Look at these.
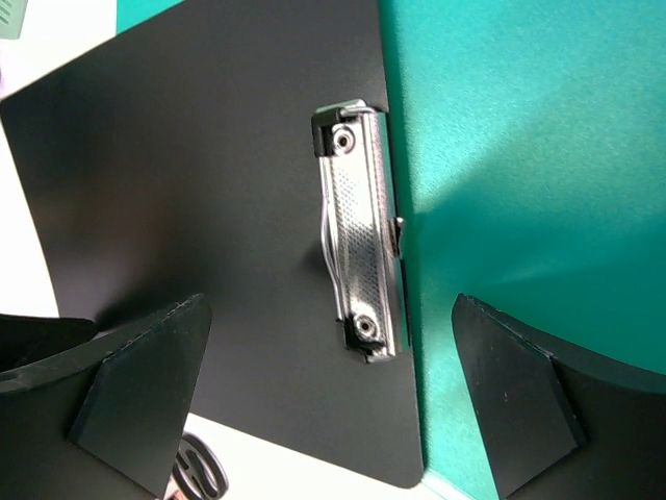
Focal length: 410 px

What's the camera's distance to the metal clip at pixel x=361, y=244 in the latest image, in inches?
6.0
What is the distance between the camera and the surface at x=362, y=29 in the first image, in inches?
5.8
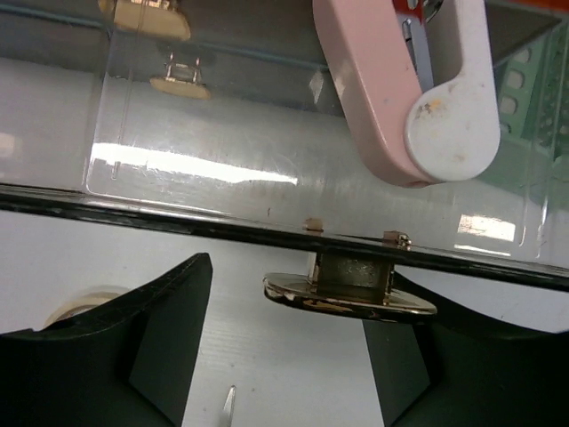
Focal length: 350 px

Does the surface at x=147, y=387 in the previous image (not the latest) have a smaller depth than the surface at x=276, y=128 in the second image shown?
Yes
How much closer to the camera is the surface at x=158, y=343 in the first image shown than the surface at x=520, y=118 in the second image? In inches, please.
7.3
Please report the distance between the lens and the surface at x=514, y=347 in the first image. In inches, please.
3.8
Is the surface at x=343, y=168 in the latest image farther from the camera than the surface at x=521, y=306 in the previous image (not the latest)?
Yes
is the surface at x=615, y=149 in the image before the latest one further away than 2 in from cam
Yes
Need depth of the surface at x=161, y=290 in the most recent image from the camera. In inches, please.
3.9
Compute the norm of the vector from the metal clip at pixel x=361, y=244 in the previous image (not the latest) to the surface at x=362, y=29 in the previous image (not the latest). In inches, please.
3.1
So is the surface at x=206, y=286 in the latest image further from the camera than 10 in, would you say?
No
